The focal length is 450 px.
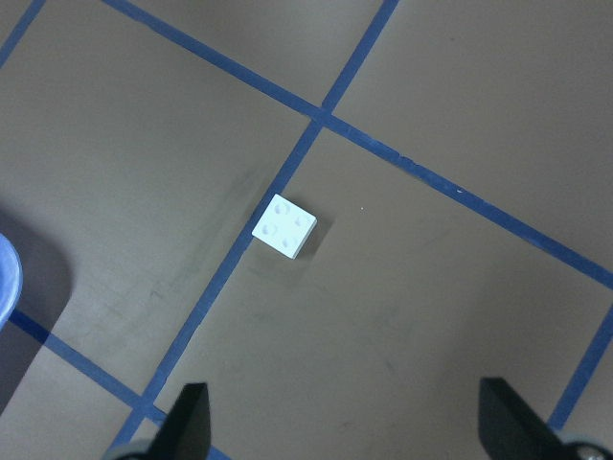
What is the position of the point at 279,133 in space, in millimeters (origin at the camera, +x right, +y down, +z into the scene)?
(-21, -70, 323)

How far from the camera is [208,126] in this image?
1.076ft

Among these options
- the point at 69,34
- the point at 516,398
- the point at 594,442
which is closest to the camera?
the point at 516,398

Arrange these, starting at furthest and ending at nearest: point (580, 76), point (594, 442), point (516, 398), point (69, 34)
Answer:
point (69, 34)
point (580, 76)
point (594, 442)
point (516, 398)

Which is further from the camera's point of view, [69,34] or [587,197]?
[69,34]

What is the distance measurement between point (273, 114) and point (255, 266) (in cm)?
11.1

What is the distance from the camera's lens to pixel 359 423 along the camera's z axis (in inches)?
11.68

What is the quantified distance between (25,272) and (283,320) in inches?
7.62

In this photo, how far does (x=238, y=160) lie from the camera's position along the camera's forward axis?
1.060ft

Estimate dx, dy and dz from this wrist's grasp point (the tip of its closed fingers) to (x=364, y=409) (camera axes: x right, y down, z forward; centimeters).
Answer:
(2.6, 6.2, 13.7)

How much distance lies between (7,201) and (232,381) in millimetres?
216

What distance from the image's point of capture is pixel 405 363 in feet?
0.979

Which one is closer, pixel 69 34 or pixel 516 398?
pixel 516 398

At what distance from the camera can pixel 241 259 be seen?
31.5 cm

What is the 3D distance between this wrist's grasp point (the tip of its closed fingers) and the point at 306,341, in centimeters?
14.7

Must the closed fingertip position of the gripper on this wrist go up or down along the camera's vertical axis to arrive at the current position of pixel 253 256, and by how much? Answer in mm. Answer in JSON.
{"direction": "up", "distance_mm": 39}

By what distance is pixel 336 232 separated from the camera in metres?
0.312

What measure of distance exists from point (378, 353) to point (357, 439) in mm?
58

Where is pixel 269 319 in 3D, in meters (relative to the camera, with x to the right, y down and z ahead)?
(-0.027, 0.062, 0.309)

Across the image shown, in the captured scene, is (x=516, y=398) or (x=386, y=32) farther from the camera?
(x=386, y=32)

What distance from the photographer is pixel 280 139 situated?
32.2 cm

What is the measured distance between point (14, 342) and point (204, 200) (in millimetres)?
172

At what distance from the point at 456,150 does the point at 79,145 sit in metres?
0.276

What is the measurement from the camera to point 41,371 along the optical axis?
1.041 ft

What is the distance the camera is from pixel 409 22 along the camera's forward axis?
323mm

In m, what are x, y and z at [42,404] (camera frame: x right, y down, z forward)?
(-0.189, 0.124, 0.315)

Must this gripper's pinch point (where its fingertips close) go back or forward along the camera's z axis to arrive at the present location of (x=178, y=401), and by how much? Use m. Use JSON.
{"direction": "back", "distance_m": 0.028}
